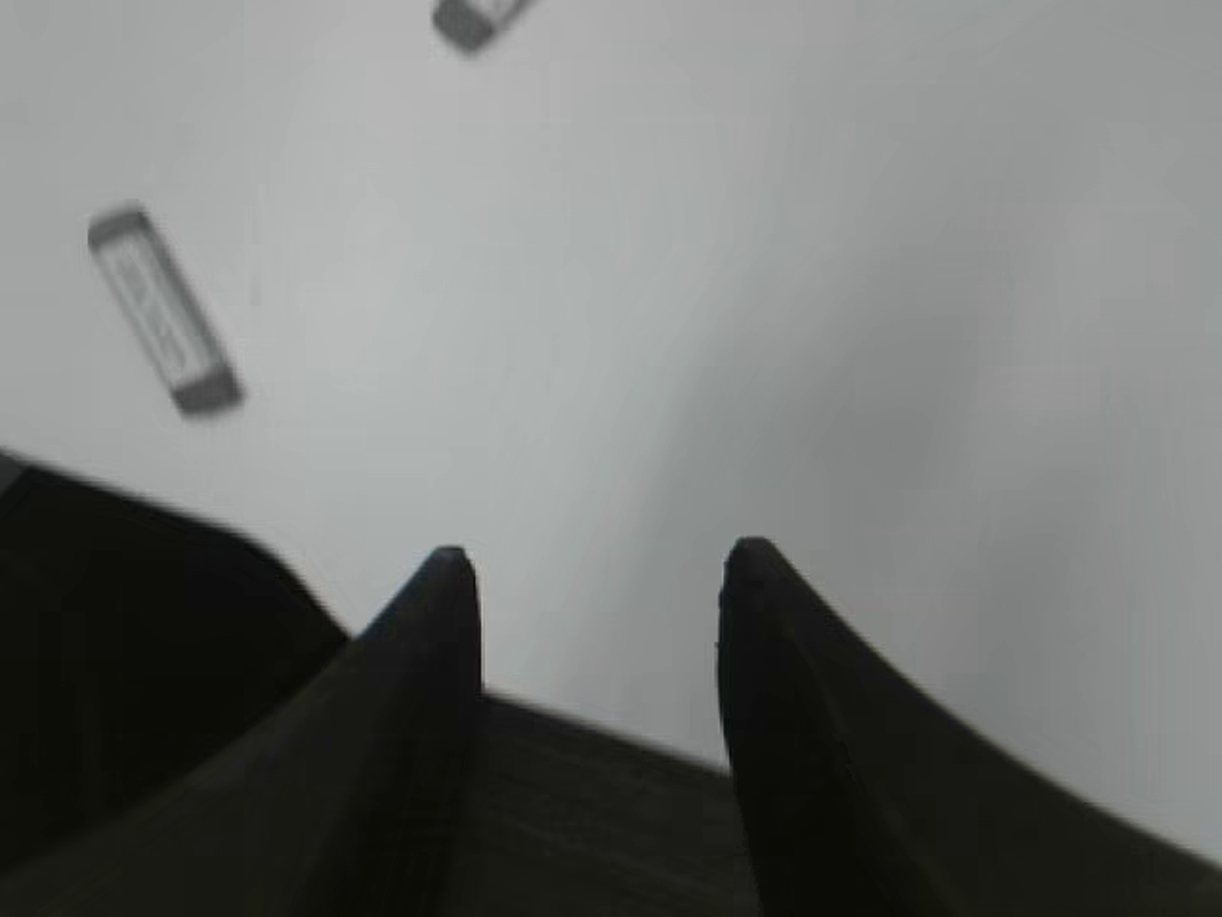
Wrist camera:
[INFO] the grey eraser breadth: 0.7 inches
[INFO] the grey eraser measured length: 2.3 inches
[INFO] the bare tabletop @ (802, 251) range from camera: 10.6 inches
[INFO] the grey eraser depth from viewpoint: 9.9 inches
